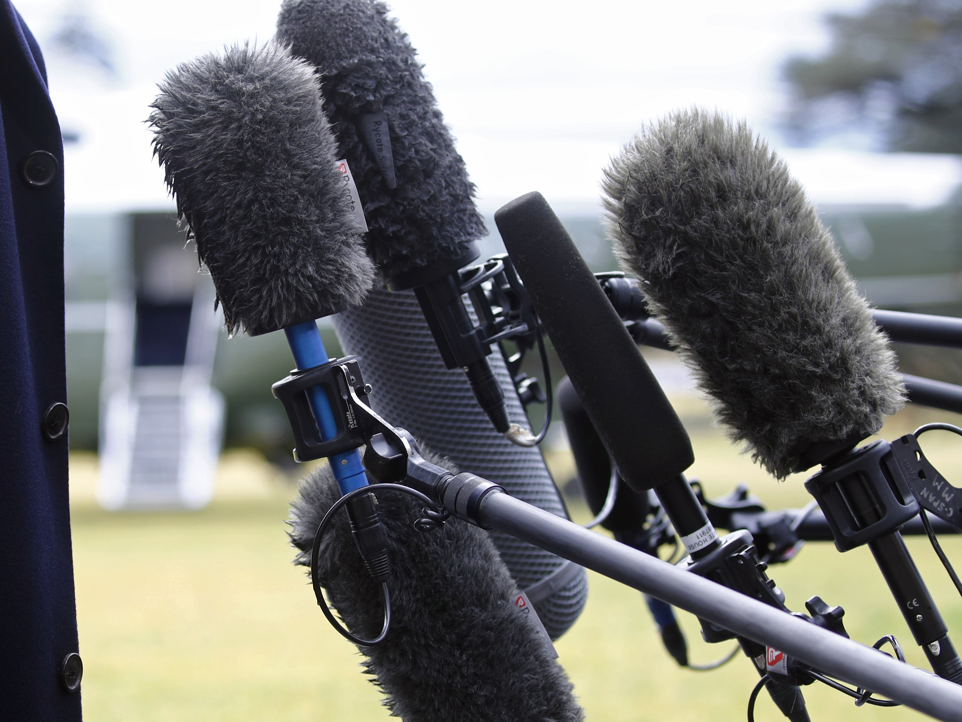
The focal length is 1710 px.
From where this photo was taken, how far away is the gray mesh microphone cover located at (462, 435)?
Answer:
approximately 971 mm
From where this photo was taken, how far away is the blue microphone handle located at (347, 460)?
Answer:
approximately 846 mm
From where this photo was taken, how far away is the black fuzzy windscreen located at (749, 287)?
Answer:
approximately 828 mm
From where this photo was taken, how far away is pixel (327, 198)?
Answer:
approximately 828 mm
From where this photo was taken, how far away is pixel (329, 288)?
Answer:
approximately 820 mm
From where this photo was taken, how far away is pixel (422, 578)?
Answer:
approximately 854 mm
